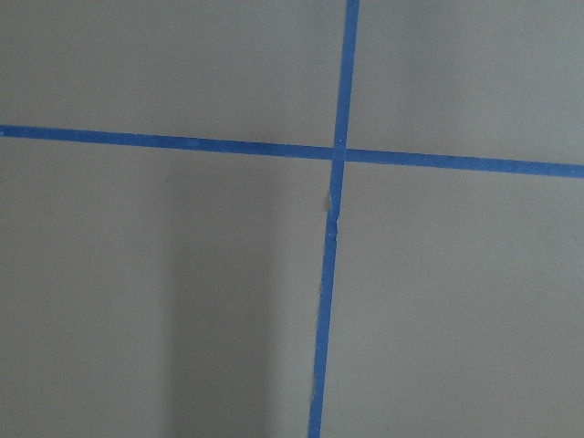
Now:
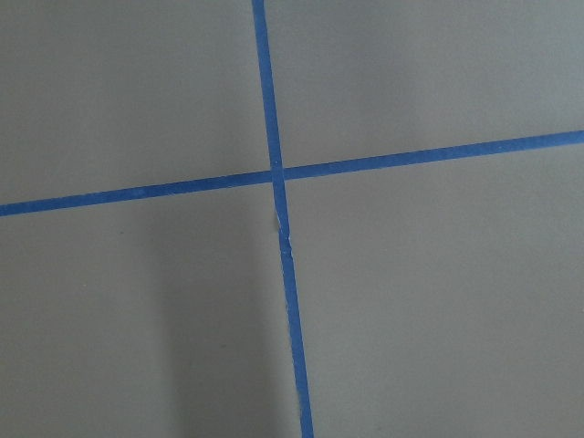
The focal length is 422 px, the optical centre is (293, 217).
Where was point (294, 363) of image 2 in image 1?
[316, 347]
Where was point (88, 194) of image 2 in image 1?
[140, 135]
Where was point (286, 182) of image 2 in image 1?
[347, 163]
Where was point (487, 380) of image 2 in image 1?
[507, 404]
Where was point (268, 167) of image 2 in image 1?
[331, 144]
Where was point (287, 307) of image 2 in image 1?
[321, 290]
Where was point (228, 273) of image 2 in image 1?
[268, 244]
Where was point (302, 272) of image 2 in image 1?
[343, 258]
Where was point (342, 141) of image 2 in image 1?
[412, 133]
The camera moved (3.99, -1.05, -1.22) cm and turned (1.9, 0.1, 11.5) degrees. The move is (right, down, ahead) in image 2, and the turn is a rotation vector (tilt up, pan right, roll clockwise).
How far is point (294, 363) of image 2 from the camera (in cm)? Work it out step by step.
In image 1: (316, 347)
Lens distortion: small
With the camera's turn undone = (316, 347) rotated by (-1.9, -0.1, -11.5) degrees = (343, 355)
Disparity in x = 343 - 294 = 49 px
Pixels from centre = 343 - 293 = 50 px
Depth = (focal length × move right - pixels from centre × move ahead) / disparity = (422 × 3.99 - 50 × (-1.22)) / 49 = (1683.78 - (-61)) / 49 = 1744.78 / 49 = 35.6 cm
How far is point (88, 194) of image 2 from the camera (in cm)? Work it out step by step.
In image 1: (140, 135)
Lens distortion: small
With the camera's turn undone = (140, 135) rotated by (-1.9, -0.1, -11.5) degrees = (128, 181)
Disparity in x = 128 - 88 = 40 px
Pixels from centre = 128 - 293 = -165 px
Depth = (focal length × move right - pixels from centre × move ahead) / disparity = (422 × 3.99 - (-165) × (-1.22)) / 40 = (1683.78 - 201.3) / 40 = 1482.48 / 40 = 37.1 cm
